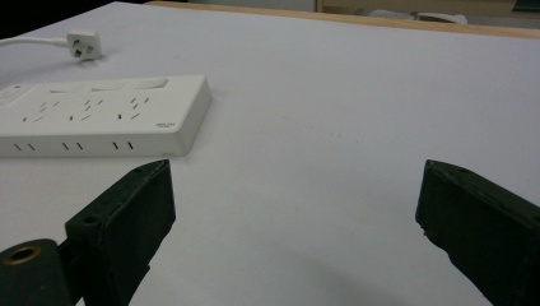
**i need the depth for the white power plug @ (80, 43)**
Somewhere near 360 mm.

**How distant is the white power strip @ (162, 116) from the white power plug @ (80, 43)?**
About 248 mm apart.

